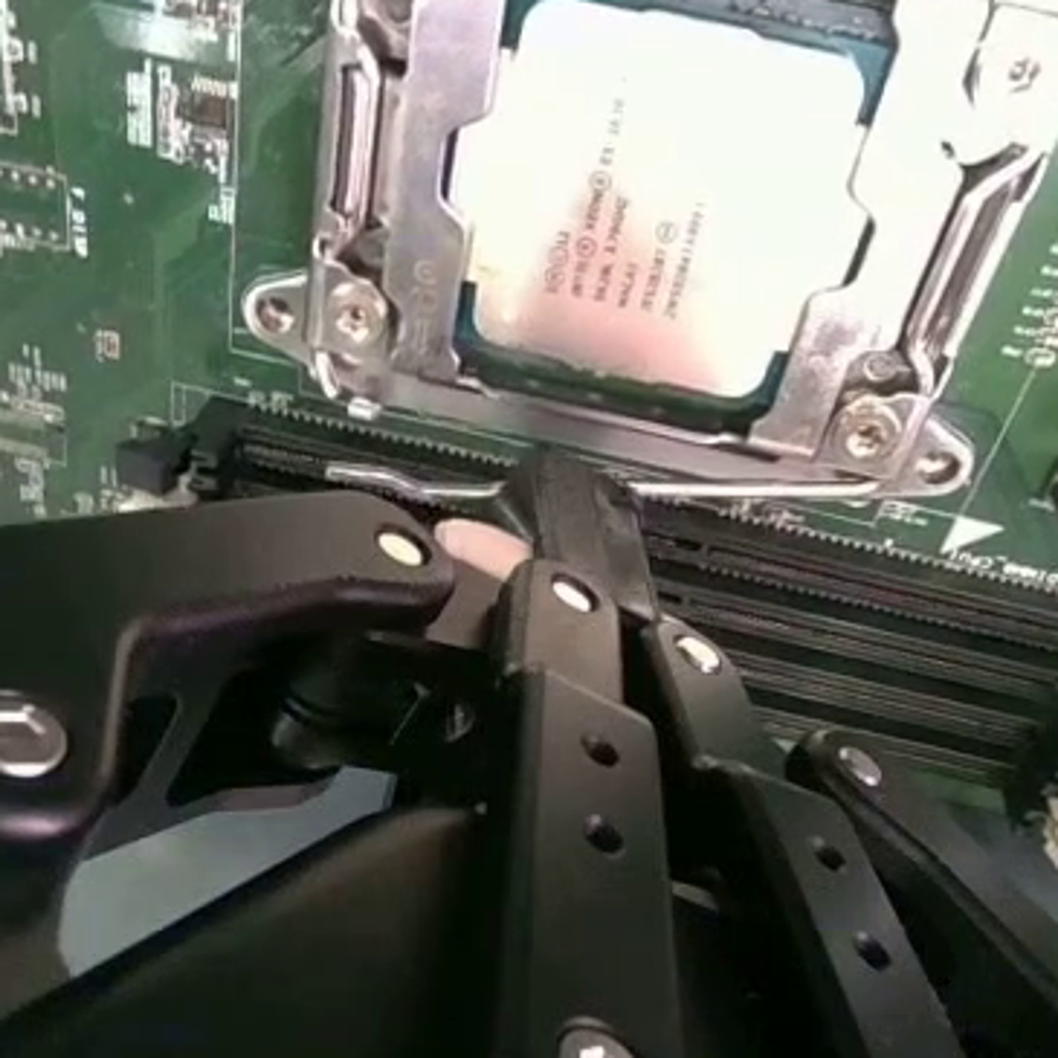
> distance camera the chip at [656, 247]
14.0 cm
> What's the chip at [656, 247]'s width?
4.9 cm
